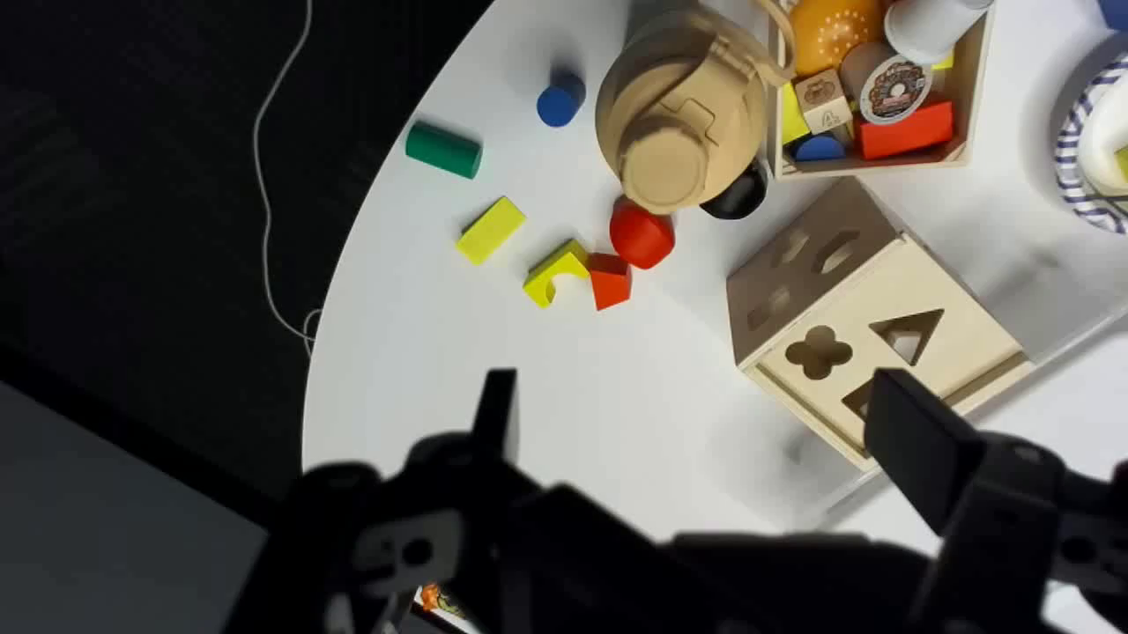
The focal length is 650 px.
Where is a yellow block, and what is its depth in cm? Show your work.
Position in the image: (491, 230)
Opposite edges: (465, 256), (515, 206)
Apparent size = sqrt((515 - 465)^2 + (256 - 206)^2) = 71 px
True size ≈ 6.5 cm
Depth = focal length * true size / apparent size = 650 * 6.5 / 71 = 59.5 cm
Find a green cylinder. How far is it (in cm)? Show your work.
Position in the image: (441, 148)
Opposite edges: (407, 136), (479, 162)
Apparent size = sqrt((479 - 407)^2 + (162 - 136)^2) = 77 px
True size ≈ 6.5 cm
Depth = focal length * true size / apparent size = 650 * 6.5 / 77 = 54.9 cm
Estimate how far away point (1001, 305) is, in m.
0.557
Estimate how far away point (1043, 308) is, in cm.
55.2
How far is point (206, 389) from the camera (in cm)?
182.1
